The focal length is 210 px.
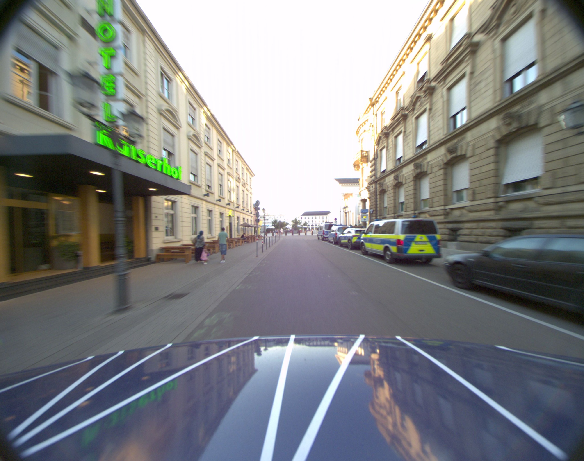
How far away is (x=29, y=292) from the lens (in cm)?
548

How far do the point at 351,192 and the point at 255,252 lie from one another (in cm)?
7068

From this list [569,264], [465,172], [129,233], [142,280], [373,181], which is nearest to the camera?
[569,264]

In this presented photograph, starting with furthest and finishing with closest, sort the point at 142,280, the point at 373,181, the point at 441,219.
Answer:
the point at 373,181 > the point at 441,219 > the point at 142,280

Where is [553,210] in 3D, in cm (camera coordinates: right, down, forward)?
(1042, -90, 822)

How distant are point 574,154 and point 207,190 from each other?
19.6 meters

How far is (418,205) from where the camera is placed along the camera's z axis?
17.5 metres

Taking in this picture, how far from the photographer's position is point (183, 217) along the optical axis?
12870 millimetres

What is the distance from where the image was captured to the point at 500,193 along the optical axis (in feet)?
34.5

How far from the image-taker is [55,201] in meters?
7.39

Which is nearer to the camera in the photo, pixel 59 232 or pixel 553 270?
pixel 553 270

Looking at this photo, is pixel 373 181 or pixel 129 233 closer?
pixel 129 233

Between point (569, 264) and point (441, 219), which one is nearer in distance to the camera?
point (569, 264)

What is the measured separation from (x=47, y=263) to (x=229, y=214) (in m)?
15.8

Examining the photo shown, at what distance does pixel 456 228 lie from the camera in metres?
13.0

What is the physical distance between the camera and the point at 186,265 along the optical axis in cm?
993

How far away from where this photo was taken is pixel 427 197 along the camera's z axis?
1655 cm

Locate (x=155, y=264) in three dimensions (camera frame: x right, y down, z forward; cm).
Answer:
(-668, 154, 994)

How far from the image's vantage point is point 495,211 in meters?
10.6

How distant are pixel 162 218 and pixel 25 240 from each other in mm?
4542

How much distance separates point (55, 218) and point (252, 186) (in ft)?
97.0

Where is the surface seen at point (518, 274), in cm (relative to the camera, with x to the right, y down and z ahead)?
(416, 77, 379)

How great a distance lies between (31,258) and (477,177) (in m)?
20.1
